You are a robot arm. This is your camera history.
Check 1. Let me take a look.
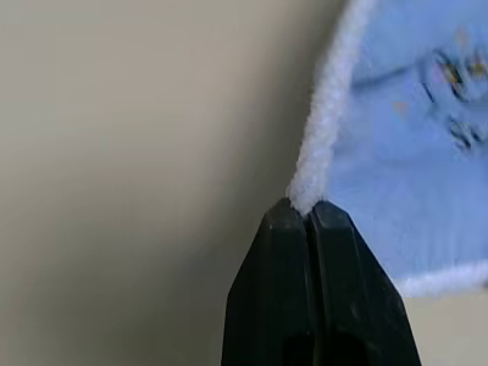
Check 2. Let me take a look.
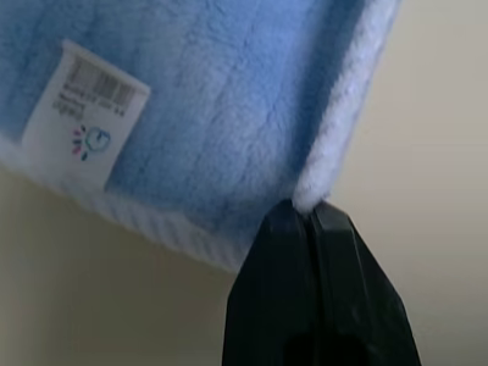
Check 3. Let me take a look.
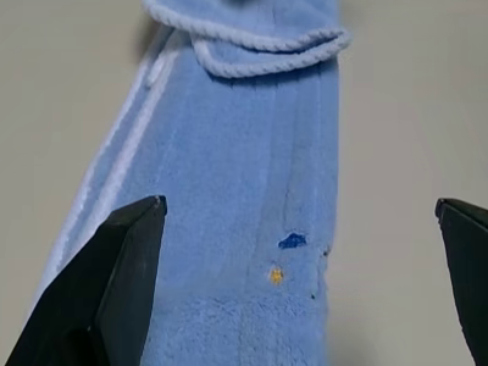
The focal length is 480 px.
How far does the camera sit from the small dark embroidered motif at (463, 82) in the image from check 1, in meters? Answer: 0.174
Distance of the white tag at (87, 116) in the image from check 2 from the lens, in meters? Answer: 0.115
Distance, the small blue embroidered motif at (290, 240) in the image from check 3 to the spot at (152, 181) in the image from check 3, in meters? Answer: 0.067
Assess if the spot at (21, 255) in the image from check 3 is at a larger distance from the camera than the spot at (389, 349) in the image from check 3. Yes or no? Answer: Yes.
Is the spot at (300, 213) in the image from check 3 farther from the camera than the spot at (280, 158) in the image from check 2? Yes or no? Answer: Yes.
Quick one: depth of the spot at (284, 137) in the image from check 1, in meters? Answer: 0.195
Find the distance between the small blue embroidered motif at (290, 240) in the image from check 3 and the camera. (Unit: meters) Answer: 0.194
